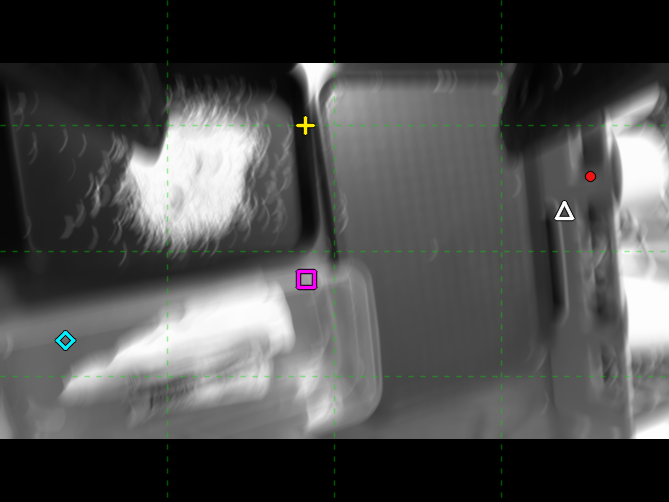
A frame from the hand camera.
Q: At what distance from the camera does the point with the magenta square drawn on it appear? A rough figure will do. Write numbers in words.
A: twenty-eight centimetres
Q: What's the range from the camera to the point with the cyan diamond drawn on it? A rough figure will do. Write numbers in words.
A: thirty centimetres
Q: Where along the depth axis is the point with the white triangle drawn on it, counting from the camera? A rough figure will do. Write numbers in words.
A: forty-three centimetres
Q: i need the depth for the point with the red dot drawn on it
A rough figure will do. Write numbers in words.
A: forty centimetres
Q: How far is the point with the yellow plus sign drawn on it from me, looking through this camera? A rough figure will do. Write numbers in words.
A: thirty-six centimetres
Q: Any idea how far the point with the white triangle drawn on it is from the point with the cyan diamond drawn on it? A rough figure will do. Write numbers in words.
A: fifty-seven centimetres
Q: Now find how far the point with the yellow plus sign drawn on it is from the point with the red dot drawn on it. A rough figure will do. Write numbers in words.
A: thirty-four centimetres
